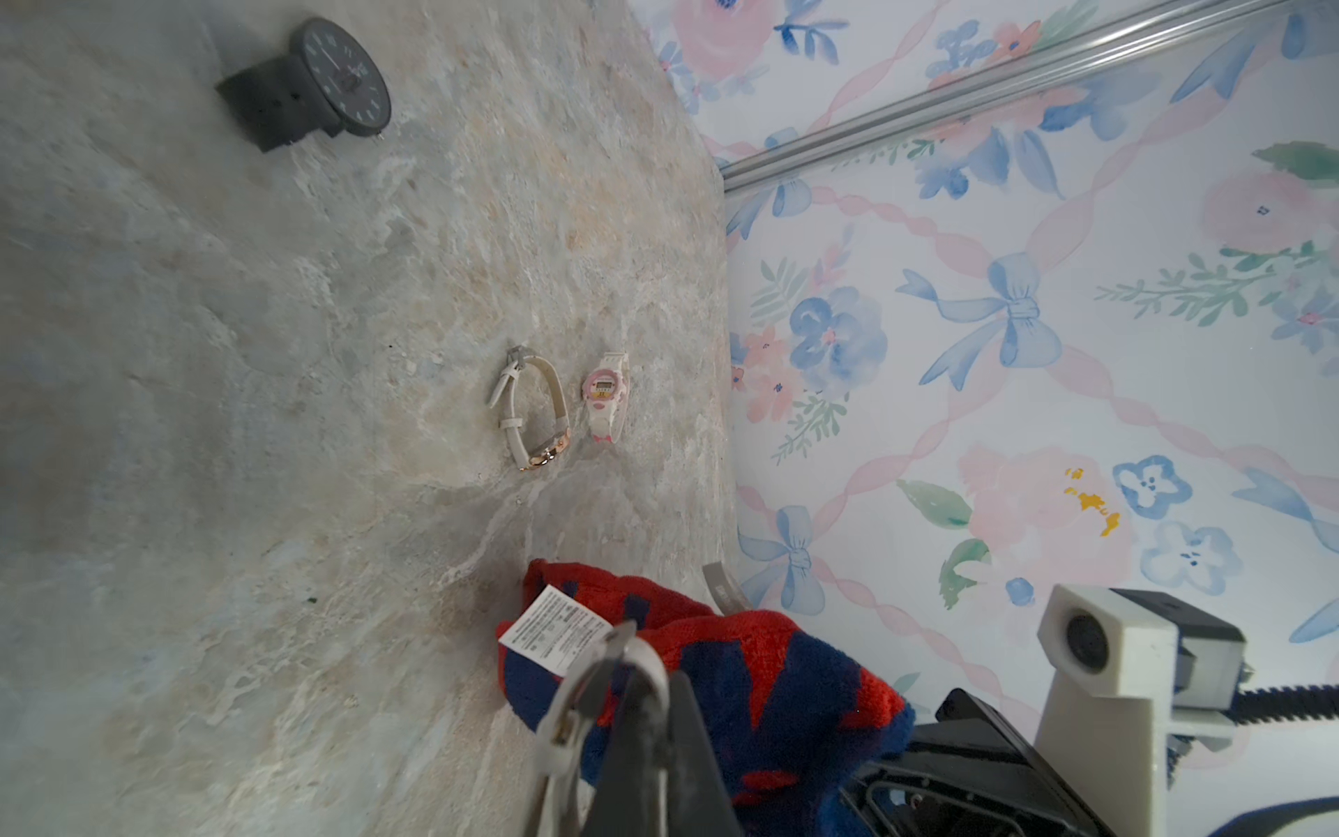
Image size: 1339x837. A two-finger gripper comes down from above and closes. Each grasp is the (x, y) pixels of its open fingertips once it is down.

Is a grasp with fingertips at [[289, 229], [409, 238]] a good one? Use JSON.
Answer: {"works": false, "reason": "misses"}

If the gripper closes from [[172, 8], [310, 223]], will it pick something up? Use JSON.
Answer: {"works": true}

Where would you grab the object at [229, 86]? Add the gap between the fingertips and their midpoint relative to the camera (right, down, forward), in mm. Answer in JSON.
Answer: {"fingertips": [[210, 51], [304, 187]], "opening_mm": 44, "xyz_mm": [-149, -106, 175]}

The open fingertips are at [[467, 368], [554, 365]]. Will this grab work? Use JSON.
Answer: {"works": false, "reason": "slips"}

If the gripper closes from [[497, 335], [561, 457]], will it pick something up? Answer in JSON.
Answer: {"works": true}

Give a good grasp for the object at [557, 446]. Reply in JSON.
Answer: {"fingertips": [[489, 348], [556, 461]]}

